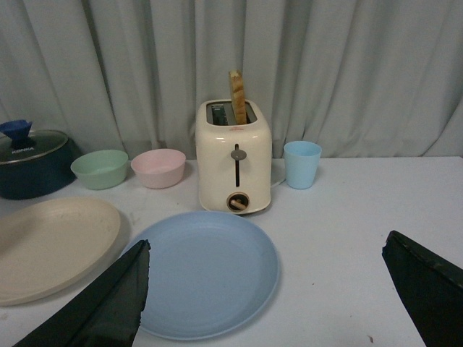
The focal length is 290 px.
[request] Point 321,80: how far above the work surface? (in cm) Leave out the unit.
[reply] 20.3
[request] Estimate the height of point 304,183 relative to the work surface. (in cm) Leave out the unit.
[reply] 1.6
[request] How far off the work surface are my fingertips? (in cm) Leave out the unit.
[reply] 26.7
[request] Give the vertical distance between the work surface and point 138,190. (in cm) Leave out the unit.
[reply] 0.0
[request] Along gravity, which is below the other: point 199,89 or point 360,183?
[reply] point 360,183
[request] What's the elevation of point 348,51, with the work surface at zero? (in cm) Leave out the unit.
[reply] 25.9
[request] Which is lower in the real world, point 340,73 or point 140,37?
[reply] point 340,73
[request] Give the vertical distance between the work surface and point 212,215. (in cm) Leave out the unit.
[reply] 2.3
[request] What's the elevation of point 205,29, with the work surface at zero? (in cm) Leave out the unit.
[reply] 30.4
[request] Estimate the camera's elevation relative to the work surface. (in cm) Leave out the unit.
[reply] 33.8
